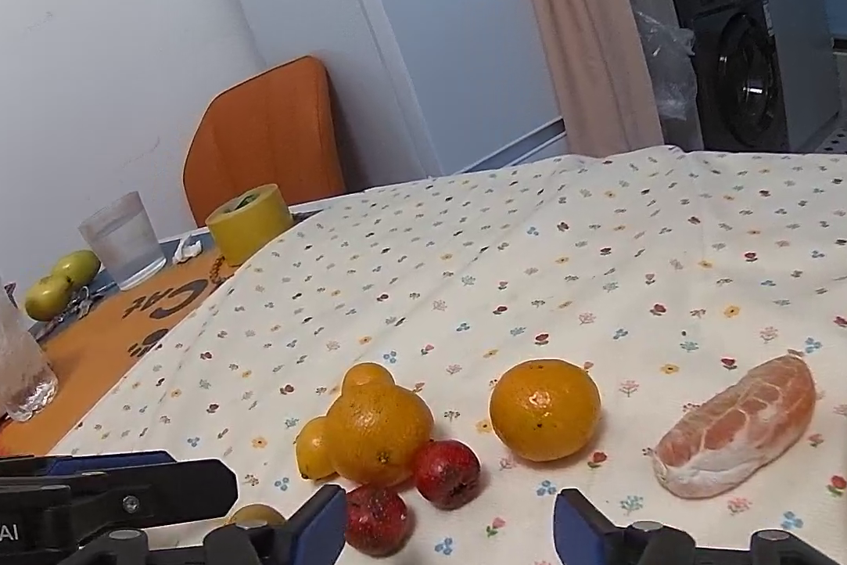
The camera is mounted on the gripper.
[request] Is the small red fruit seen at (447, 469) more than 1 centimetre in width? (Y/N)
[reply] Y
